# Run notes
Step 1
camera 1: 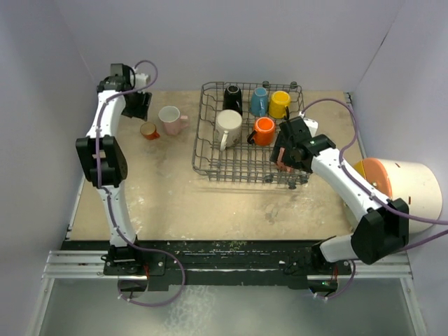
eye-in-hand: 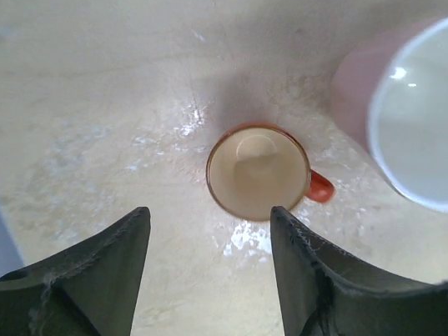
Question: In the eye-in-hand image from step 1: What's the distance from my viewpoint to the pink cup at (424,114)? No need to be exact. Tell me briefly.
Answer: About 216 millimeters from the camera.

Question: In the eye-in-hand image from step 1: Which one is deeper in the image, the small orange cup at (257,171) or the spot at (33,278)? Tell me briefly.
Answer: That would be the small orange cup at (257,171).

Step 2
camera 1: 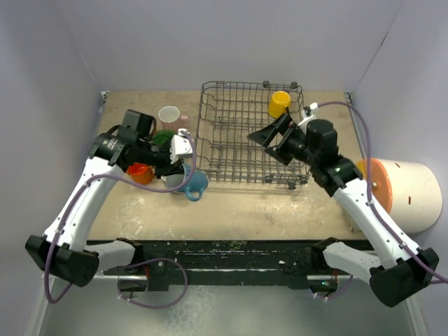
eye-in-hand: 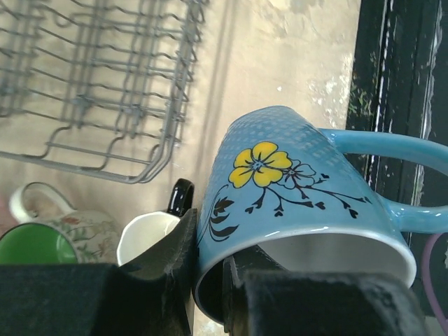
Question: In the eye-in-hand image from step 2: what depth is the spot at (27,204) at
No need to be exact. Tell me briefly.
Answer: Maybe 404 millimeters.

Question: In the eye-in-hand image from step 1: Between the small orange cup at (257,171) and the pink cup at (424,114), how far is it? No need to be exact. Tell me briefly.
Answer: 122 millimeters or so.

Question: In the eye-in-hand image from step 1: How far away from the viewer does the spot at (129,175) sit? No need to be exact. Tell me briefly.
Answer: Estimated at 270 millimeters.

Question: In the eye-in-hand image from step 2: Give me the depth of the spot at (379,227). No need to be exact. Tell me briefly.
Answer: Roughly 87 millimeters.

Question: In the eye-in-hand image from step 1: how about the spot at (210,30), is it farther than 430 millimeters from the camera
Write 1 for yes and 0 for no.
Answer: 0

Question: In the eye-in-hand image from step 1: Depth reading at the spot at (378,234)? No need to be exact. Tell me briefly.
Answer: Close to 270 millimeters.

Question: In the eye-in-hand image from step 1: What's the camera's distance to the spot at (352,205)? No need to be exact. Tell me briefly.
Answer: It's about 263 millimeters away.

